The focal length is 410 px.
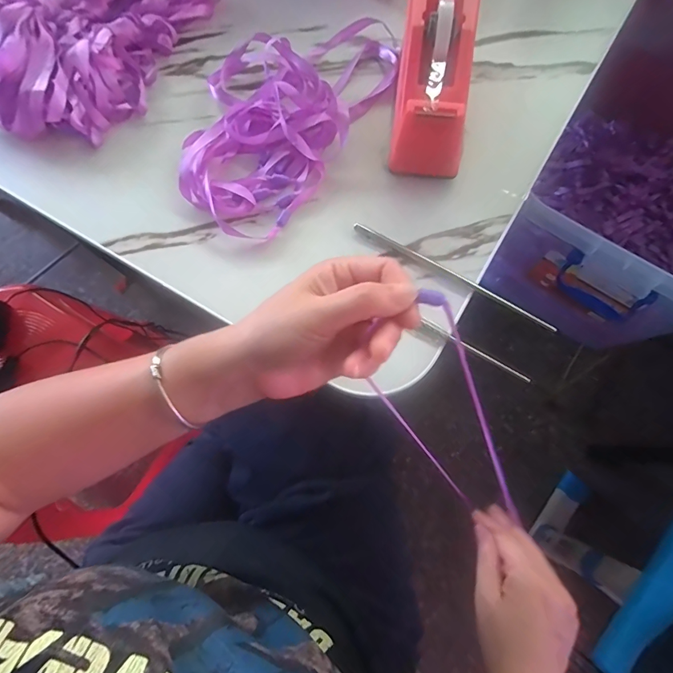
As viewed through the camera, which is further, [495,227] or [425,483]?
[425,483]

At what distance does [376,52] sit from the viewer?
16.00 inches

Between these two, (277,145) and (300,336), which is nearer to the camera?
(300,336)

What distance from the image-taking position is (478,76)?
1.302ft

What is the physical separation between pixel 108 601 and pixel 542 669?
294 millimetres

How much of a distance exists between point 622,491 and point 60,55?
1114 mm

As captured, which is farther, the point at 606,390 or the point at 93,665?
the point at 606,390

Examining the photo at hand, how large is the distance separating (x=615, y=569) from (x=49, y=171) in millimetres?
945

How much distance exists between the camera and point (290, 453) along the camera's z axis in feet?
1.38

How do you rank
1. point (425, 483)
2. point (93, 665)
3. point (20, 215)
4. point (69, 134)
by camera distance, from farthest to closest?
1. point (20, 215)
2. point (425, 483)
3. point (69, 134)
4. point (93, 665)

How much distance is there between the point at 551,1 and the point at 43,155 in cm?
56.0

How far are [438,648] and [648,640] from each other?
517 mm

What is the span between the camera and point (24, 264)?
1188 millimetres

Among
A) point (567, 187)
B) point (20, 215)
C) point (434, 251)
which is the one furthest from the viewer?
point (20, 215)

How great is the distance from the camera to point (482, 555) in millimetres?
341

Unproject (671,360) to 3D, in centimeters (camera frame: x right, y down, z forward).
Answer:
(75.7, 5.4, 91.0)

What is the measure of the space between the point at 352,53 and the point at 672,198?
0.57 metres

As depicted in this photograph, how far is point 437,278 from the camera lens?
1.126 ft

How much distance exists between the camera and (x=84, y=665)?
0.18m

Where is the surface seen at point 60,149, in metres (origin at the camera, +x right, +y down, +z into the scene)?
(-0.260, -0.176, 0.392)

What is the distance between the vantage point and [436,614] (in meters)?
0.90

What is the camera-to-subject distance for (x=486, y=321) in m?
1.01

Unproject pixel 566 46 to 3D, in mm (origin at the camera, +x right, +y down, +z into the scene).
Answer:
(224, -282, 397)
